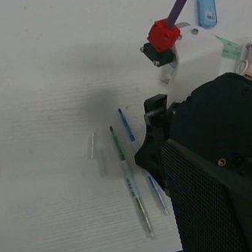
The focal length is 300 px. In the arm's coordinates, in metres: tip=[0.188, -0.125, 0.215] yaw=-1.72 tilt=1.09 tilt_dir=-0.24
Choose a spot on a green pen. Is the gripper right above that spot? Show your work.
Green pen: at (131, 180)
Going straight down, the gripper lands at: (45, 175)
Gap right in the picture ≈ 0.107 m
Gap up in the picture ≈ -0.005 m
Picture right, in the arm's axes = (cos(yaw), sin(yaw)) = (cos(-1.72), sin(-1.72)) = (-0.149, -0.989)
Picture up, in the arm's axes = (-sin(yaw), cos(yaw)) = (0.989, -0.149)
Move = gap right · picture right + gap up · picture up = 0.107 · (-0.149, -0.989) + (-0.005) · (0.989, -0.149) = (-0.021, -0.105) m
Goal = tip + move = (0.188, -0.125) + (-0.021, -0.105) = (0.167, -0.230) m
Distance to move = √((-0.021)² + (-0.105)²) = 0.107 m
Lined up (within 0.02 m)? 0.107 ≥ 0.02, so no
